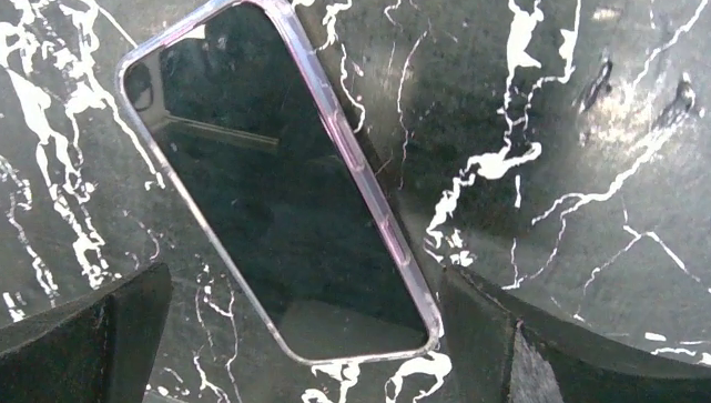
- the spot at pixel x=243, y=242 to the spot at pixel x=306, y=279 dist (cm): 3.0
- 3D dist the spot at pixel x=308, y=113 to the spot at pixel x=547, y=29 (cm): 7.5
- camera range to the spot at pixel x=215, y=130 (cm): 17.5
